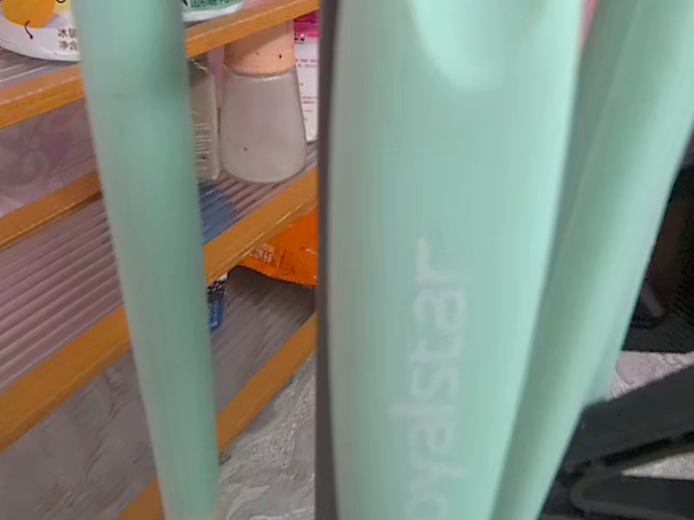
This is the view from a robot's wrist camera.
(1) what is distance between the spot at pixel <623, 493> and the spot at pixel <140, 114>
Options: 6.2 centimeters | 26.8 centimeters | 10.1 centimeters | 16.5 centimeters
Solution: 10.1 centimeters
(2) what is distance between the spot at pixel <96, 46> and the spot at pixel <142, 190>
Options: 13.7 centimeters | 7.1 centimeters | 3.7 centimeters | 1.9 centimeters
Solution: 1.9 centimeters
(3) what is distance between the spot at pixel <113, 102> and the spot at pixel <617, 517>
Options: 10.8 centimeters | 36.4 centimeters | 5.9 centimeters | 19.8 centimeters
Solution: 10.8 centimeters
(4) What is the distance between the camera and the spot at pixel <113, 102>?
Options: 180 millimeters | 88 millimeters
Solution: 88 millimeters
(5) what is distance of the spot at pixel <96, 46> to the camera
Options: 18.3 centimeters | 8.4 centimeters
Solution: 8.4 centimeters
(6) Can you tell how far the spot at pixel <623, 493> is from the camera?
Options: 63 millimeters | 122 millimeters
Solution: 122 millimeters
